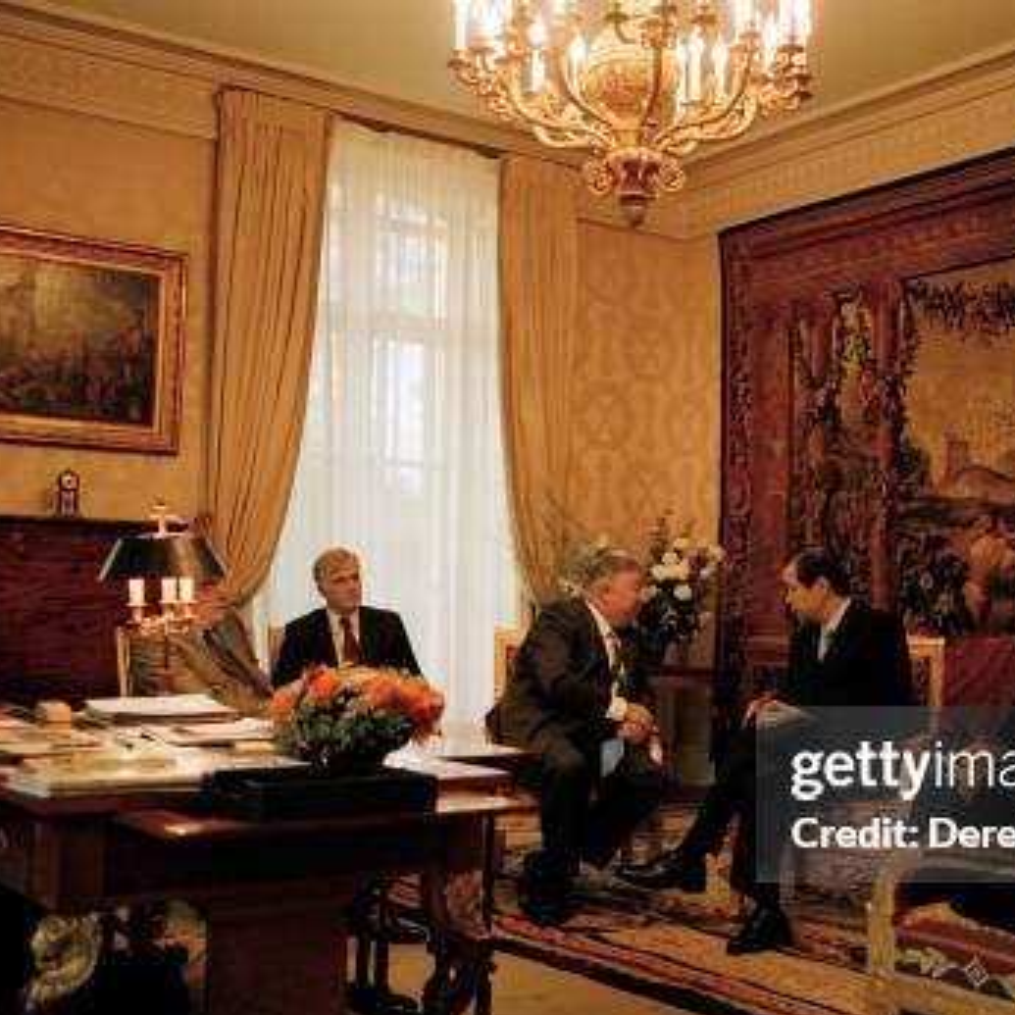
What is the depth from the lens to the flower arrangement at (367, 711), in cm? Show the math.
Edge pixels: (268, 710), (445, 710)
Actual size across the view ≈ 37.9 cm
Size in pixels = 445 - 268 = 177 px
Focal length ≈ 1460 px
Distance from the camera = focal length · actual size / size in pixels = 1460 · 37.9 / 177 = 312.6 cm
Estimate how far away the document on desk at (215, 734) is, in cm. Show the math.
Edge pixels: (140, 732), (273, 732)
Actual size across the view ≈ 35.6 cm
Size in pixels = 273 - 140 = 133 px
Distance from the camera = focal length · actual size / size in pixels = 1460 · 35.6 / 133 = 390.8 cm
